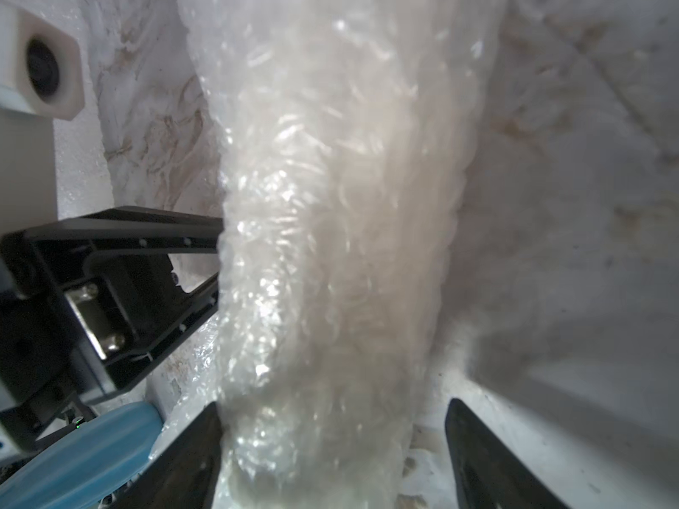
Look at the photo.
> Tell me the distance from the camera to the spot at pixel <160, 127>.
Roughly 20.1 cm
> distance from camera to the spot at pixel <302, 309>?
Roughly 7.4 cm
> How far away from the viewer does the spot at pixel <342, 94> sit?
Roughly 5.9 cm
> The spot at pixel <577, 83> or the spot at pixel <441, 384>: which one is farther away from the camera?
The spot at pixel <441, 384>
